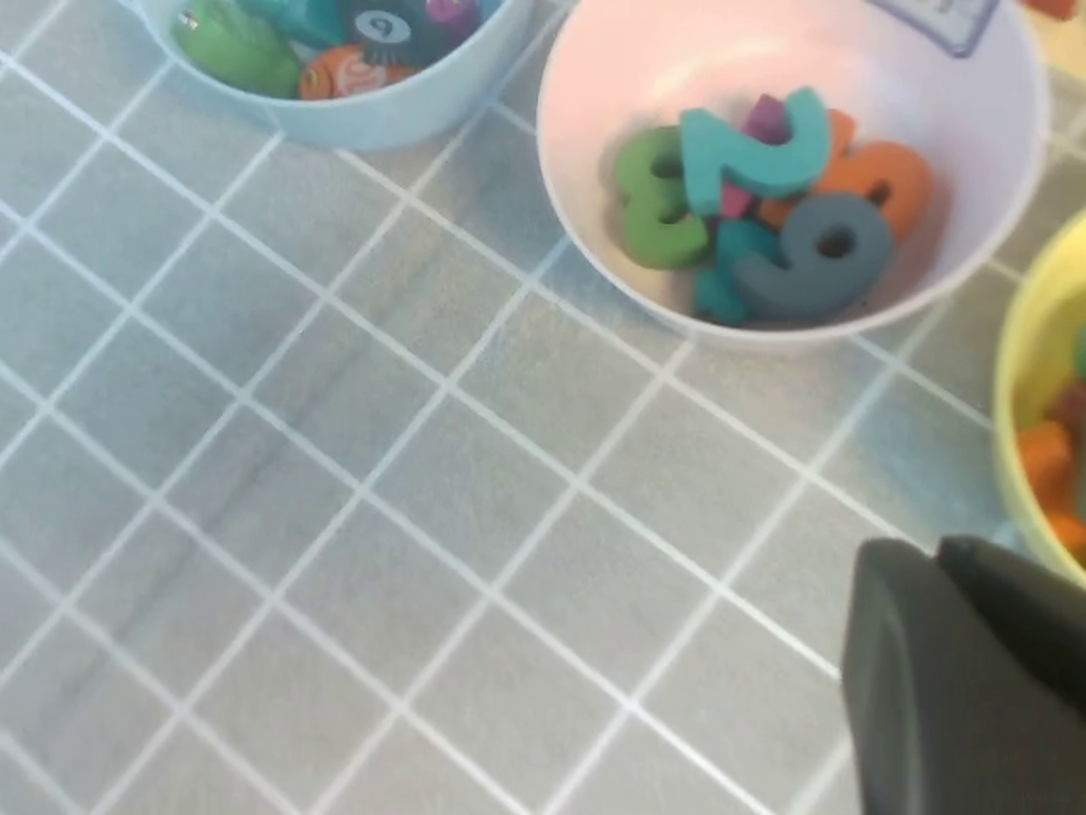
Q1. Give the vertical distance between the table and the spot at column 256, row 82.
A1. 2.2 centimeters.

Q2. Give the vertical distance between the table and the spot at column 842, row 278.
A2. 2.0 centimeters.

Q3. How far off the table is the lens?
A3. 27.6 centimeters.

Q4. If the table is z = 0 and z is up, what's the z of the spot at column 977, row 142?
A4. 2.4 centimeters.

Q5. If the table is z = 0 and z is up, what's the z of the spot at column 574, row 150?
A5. 2.6 centimeters.

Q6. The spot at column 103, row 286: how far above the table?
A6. 0.0 centimeters.

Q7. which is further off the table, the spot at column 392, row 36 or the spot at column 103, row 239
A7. The spot at column 392, row 36.

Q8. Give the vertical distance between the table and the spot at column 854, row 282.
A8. 1.9 centimeters.

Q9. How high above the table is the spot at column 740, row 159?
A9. 2.7 centimeters.

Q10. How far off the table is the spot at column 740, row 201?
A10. 1.7 centimeters.

